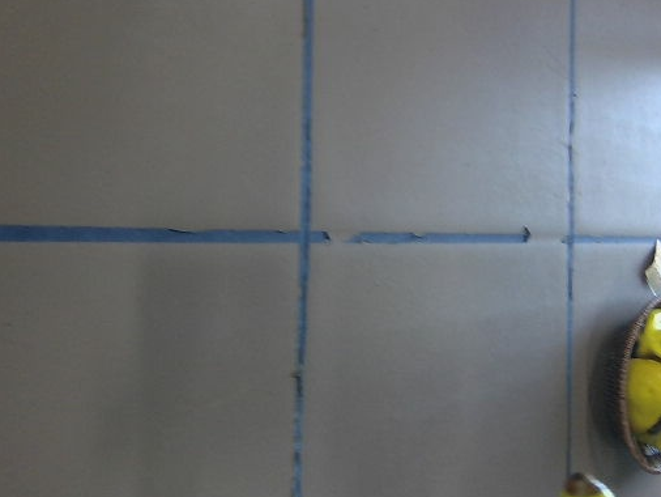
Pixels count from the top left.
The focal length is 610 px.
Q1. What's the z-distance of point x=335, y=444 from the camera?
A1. ~0.51 metres

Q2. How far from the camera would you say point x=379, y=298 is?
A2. ~0.54 metres

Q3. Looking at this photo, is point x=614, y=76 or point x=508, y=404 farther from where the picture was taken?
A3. Point x=614, y=76

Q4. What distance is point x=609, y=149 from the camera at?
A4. ~0.79 metres

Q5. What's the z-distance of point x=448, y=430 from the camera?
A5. ~0.59 metres

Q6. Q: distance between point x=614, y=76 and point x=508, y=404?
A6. ~0.46 metres

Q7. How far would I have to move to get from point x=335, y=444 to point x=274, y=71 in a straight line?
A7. ~0.30 metres

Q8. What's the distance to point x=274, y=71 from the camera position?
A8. ~0.47 metres

